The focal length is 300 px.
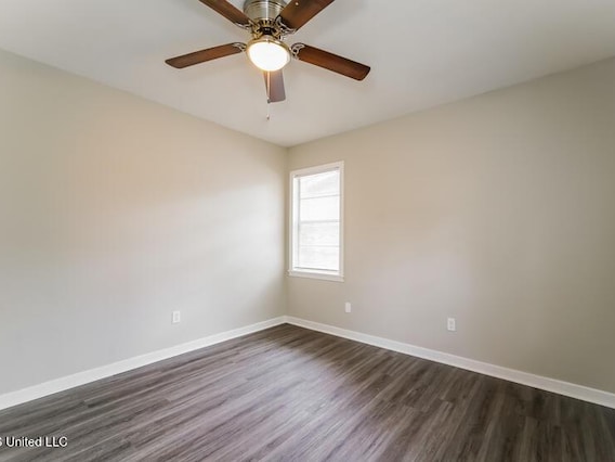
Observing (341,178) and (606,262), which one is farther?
(341,178)

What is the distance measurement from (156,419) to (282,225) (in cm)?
284

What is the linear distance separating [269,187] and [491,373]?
339 cm

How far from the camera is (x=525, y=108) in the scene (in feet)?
8.49

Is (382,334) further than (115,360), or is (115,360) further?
(382,334)

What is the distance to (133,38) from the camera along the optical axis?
7.07 feet

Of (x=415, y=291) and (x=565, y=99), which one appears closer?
(x=565, y=99)

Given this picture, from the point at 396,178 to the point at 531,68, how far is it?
4.89 feet

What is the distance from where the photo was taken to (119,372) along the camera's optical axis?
2.87m

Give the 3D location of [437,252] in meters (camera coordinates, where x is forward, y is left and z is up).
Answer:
(3.08, -1.36, -0.22)

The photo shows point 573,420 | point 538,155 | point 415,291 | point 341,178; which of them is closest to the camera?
point 573,420

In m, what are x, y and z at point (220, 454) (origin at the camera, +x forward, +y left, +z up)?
(1.80, 0.51, -1.32)

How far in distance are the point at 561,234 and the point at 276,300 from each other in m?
3.39

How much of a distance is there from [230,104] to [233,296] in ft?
7.40

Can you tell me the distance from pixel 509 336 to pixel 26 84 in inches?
179

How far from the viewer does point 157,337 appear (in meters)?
3.16

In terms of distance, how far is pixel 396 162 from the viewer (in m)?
3.43

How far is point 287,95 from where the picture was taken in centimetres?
294

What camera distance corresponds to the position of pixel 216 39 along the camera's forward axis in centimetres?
215

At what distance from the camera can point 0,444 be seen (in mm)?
1918

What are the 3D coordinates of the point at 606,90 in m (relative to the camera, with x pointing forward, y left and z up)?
(2.23, -2.31, 1.08)

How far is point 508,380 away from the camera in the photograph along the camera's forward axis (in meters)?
2.61

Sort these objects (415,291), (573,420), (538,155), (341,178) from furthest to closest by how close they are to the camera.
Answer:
(341,178)
(415,291)
(538,155)
(573,420)
